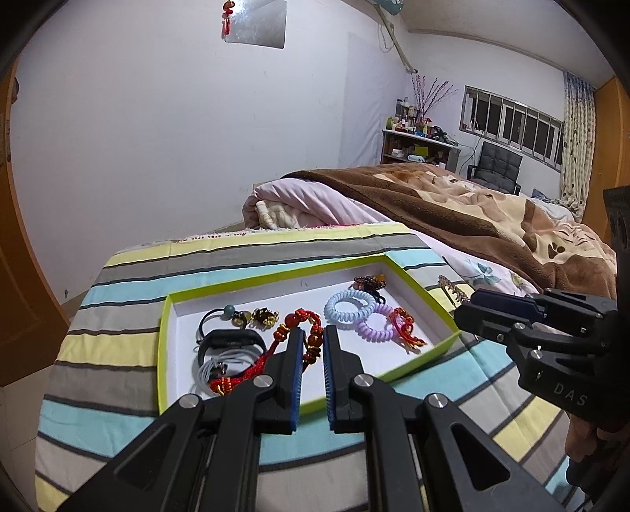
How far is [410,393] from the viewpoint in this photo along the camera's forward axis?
18.7 cm

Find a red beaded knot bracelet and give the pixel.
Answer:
(305,317)

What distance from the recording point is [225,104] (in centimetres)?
96.8

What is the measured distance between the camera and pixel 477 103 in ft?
5.14

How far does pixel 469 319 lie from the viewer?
12.7 centimetres

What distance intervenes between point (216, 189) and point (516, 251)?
1355mm

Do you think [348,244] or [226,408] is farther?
[348,244]

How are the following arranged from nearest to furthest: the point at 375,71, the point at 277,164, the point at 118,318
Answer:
the point at 118,318, the point at 277,164, the point at 375,71

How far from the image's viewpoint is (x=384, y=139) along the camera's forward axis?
6.910 ft

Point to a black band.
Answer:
[230, 341]

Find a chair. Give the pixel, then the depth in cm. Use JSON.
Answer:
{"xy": [498, 165], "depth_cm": 159.6}

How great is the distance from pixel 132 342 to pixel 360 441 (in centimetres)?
24.6

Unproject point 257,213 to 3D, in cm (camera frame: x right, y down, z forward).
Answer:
(-15.9, -17.0, 69.1)

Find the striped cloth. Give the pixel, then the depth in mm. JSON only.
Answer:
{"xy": [130, 335], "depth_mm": 211}

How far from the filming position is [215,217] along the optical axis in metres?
1.26

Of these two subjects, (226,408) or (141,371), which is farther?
(141,371)

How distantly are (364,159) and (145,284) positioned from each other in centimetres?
216.2

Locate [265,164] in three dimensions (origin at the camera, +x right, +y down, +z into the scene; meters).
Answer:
(-0.278, -0.641, 1.338)

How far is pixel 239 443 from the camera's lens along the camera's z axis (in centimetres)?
4.5

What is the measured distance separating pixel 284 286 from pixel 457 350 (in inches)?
8.47

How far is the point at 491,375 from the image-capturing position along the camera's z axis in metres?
0.19
